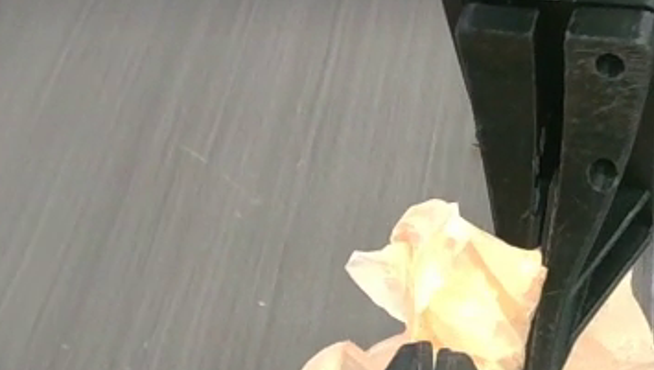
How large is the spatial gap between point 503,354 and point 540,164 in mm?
56

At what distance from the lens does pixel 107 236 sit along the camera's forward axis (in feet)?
2.236

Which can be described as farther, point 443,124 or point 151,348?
point 443,124

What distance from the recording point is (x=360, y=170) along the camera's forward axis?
2.190ft

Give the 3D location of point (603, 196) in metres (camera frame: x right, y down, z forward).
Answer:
(0.077, 0.003, 0.215)

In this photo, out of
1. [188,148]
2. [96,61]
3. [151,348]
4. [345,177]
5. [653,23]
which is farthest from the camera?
[96,61]

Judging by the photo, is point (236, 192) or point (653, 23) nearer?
point (653, 23)

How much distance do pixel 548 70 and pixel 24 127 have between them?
2.132ft

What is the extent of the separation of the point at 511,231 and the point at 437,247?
0.044 meters

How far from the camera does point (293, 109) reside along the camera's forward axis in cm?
72.1

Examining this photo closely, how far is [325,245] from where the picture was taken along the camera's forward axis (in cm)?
63.1

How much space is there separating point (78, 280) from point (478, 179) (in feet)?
1.077

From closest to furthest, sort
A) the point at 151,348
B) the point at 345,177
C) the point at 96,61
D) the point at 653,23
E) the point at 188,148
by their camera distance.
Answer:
the point at 653,23, the point at 151,348, the point at 345,177, the point at 188,148, the point at 96,61

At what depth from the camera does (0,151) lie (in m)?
0.765

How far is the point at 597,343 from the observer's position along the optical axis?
289mm

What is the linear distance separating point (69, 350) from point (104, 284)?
0.058 metres

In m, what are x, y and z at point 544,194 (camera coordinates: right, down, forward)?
(0.064, 0.003, 0.230)

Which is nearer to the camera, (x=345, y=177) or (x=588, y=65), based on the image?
(x=588, y=65)

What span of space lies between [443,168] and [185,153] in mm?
226

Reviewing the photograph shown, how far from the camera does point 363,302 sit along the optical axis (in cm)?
59.4

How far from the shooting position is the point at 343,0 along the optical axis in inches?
31.15

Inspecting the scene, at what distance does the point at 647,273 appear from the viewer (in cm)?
55.5

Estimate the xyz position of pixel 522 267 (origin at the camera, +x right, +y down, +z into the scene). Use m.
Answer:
(0.054, 0.023, 0.215)
